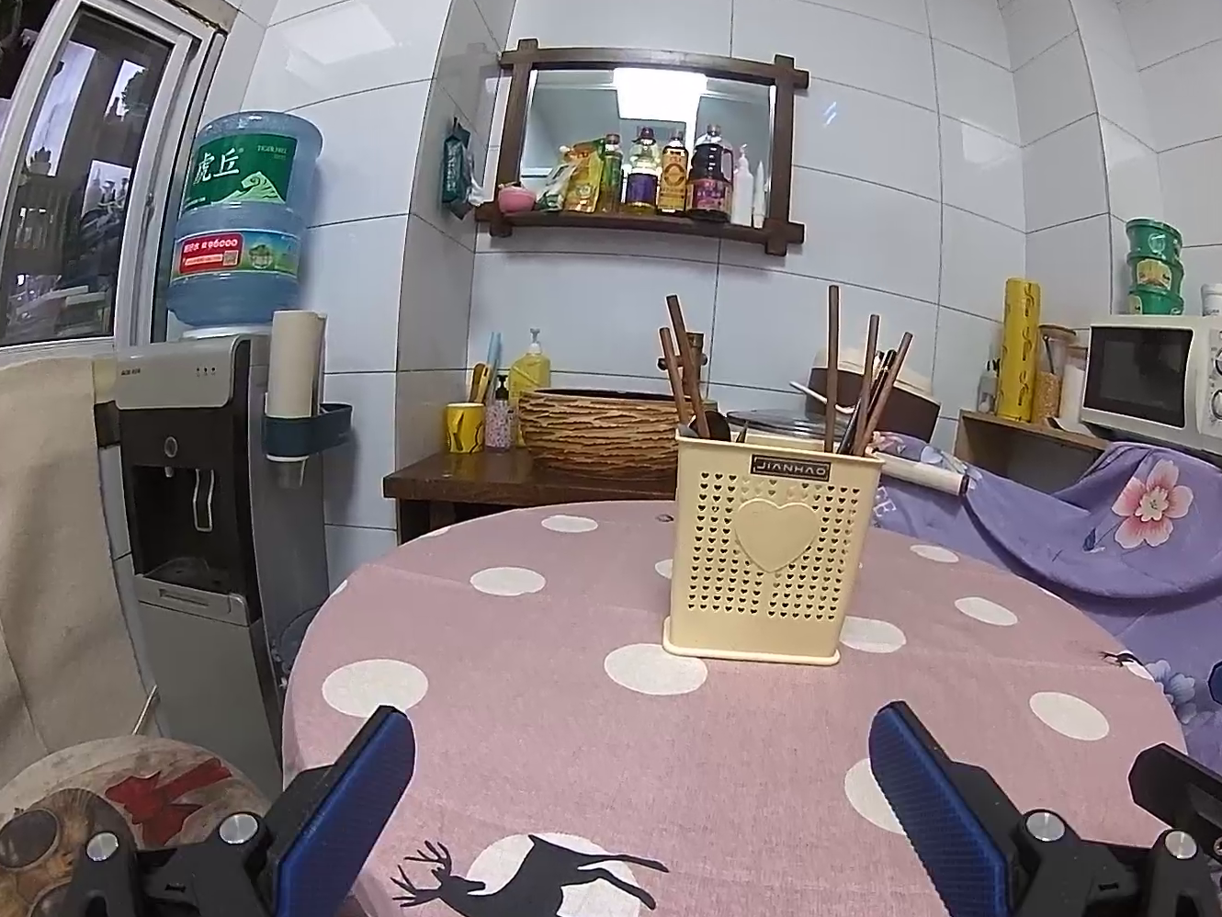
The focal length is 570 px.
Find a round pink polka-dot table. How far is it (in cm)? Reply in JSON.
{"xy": [732, 776], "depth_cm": 27.9}
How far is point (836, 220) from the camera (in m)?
1.188
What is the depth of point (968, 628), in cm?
46.9
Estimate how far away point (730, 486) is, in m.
0.366
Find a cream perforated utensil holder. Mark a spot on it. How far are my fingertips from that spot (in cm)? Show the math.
Where the fingertips would meet: at (639, 690), depth ~ 13.1 cm
Cream perforated utensil holder: at (769, 556), depth ~ 37.6 cm
Ahead = object depth - fingertip depth = 37.6 - 13.1 = 24.5 cm
Right of the fingertips ~ 8.7 cm
Down from the fingertips ~ -2.6 cm
Total distance = sqrt(ahead**2 + right**2 + down**2) = sqrt(24.5**2 + 8.7**2 + (-2.6)**2) = 26.1 cm
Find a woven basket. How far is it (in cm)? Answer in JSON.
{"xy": [594, 432], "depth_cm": 93.0}
